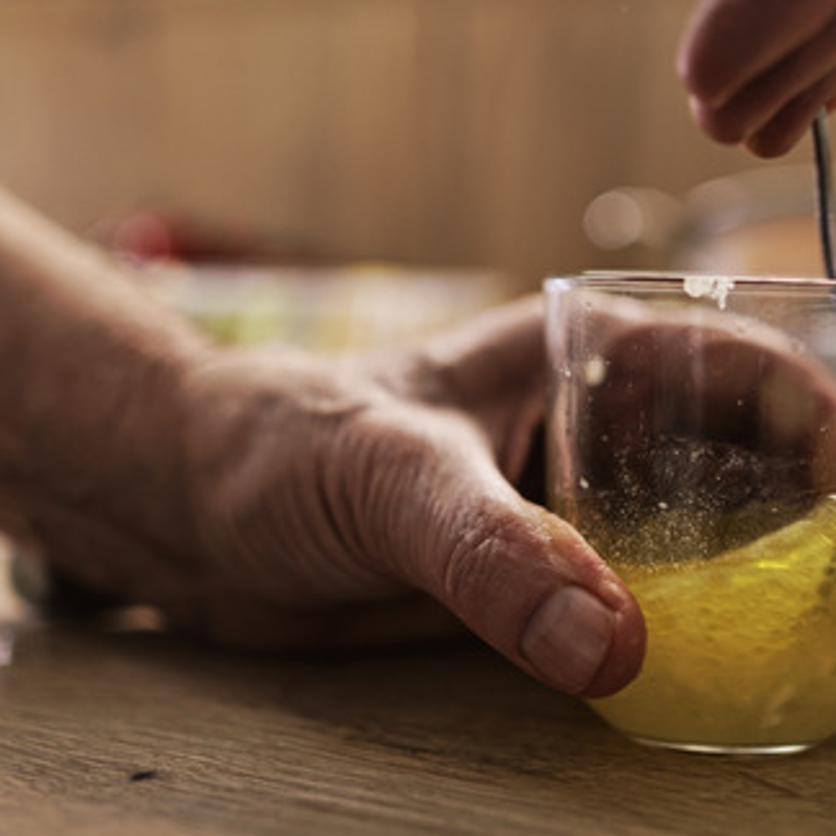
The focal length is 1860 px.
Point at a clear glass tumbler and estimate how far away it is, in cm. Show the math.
Location: (744, 491)
Edge pixels: (713, 279), (780, 749)
Span in pixels = √((780 - 713)² + (749 - 279)²) = 475 px
Actual span ≈ 9.3 cm
Distance = focal length × actual span / span in pixels = 1860 × 9.3 / 475 = 36.4 cm
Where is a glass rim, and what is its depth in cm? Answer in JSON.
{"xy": [731, 285], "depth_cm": 36.7}
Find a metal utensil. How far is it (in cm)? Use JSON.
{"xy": [826, 241], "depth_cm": 39.2}
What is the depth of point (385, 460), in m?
0.40
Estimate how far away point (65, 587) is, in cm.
47.8
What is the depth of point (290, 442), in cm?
41.9
